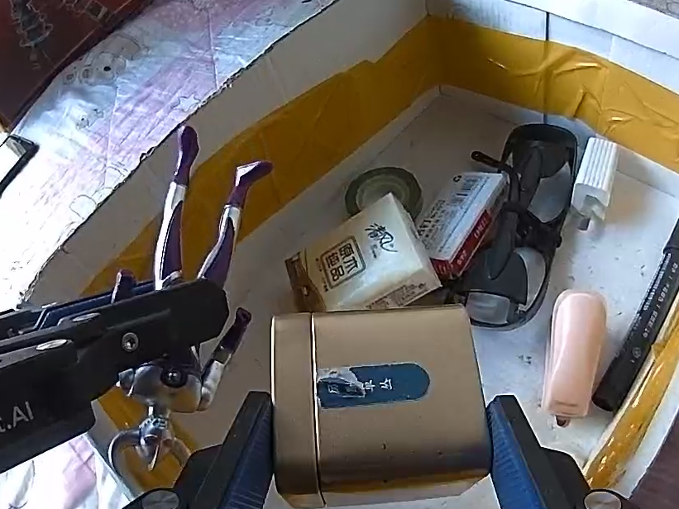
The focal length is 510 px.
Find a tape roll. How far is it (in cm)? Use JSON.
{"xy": [379, 177], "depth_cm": 32.7}
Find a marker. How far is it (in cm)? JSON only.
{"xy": [622, 371], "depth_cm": 23.1}
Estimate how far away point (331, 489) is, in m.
0.111
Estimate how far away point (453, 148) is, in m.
0.335
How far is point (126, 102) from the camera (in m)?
0.467
